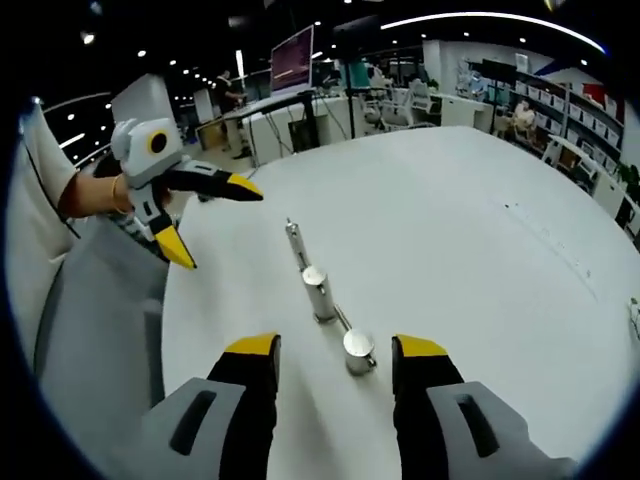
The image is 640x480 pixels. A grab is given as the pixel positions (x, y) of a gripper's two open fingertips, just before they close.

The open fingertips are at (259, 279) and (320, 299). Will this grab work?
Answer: No

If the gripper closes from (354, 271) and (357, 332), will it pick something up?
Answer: No

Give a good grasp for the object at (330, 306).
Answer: [[298, 303], [343, 290]]

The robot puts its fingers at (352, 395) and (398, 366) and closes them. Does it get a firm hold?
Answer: No

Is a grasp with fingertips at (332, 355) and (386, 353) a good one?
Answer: Yes

